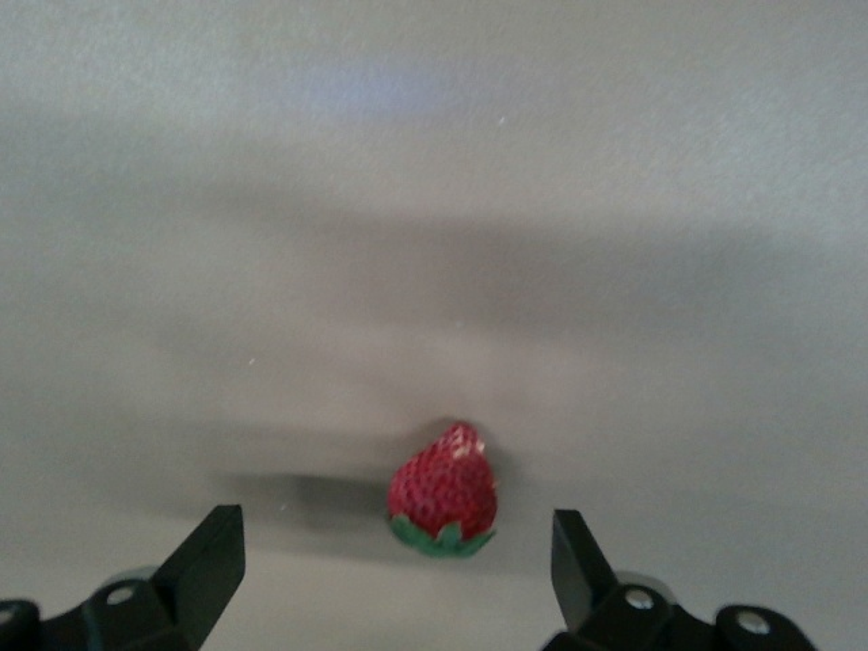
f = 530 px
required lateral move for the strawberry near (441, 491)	right
